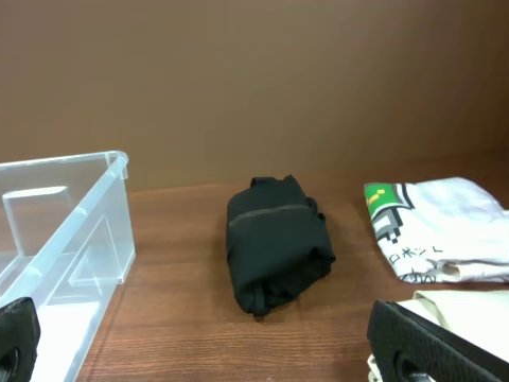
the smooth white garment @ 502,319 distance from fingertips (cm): 24
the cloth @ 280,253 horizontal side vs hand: right
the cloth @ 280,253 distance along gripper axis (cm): 20
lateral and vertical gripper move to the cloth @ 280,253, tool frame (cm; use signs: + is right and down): (6, 12)
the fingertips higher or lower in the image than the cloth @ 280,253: lower
